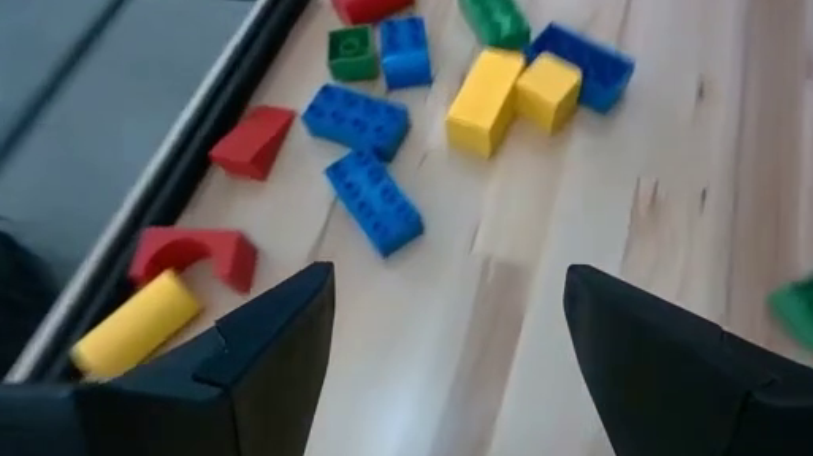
Query: Knock the yellow oblong block at (160, 309) into the green block at (492, 13): which way does the green block at (492, 13) go on camera, right or left?
Result: right
Query: If you numbered the yellow oblong block at (160, 309) and the blue block at (379, 206) from left to right, which would get number 1: the blue block at (379, 206) or the yellow oblong block at (160, 309)?
Result: the yellow oblong block
Query: After rotating the image 180 degrees, is the green block at (492, 13) on the left or right of the red wedge-like block at (175, 247)?
Result: left
Query: If the blue block at (379, 206) and the red wedge-like block at (175, 247) are sorted by x with reverse=False, which ends up last, the blue block at (379, 206) or the red wedge-like block at (175, 247)?
Result: the blue block
